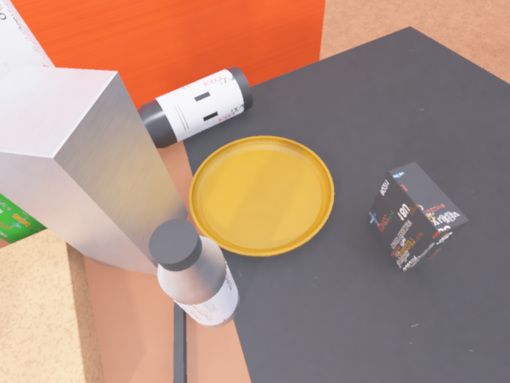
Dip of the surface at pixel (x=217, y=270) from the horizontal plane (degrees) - 68 degrees
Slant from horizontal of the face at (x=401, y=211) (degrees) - 90 degrees
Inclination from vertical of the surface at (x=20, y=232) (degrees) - 0 degrees
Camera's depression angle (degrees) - 55 degrees
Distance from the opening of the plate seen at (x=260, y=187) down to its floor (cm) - 1.2 centimeters
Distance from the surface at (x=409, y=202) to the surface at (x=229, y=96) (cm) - 25.9 centimeters
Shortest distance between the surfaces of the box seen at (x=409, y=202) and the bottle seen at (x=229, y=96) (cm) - 21.8 centimeters
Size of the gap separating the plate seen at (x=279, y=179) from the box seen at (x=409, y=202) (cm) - 3.9 centimeters
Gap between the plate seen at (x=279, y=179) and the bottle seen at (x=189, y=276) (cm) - 2.4 centimeters
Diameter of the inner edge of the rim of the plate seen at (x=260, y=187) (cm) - 16.1 centimeters
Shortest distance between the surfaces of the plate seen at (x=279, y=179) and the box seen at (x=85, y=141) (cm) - 0.5 centimeters
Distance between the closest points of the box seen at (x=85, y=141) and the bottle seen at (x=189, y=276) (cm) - 3.7 centimeters
